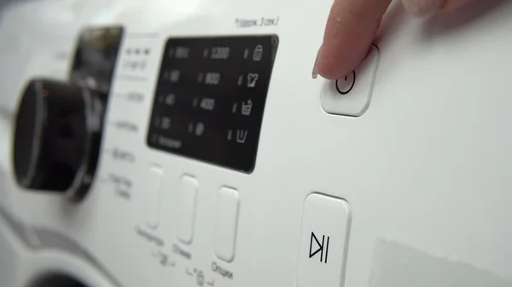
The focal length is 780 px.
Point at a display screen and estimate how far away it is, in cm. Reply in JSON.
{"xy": [213, 98], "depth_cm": 28.3}
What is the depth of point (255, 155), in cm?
26.1
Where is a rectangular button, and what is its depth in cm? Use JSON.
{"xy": [226, 224], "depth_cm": 26.7}
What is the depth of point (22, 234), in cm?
39.9
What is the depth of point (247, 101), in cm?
26.8
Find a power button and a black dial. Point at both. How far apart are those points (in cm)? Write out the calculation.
Power button: pixel (351, 89), depth ≈ 23.6 cm
Black dial: pixel (57, 137), depth ≈ 34.3 cm
Difference in the image plane ≈ 11.7 cm
Depth difference = 34.3 - 23.6 = 10.7 cm
Straight-line distance = √(difference in the image plane² + depth difference²) = √(11.7² + 10.7²) = 15.9 cm
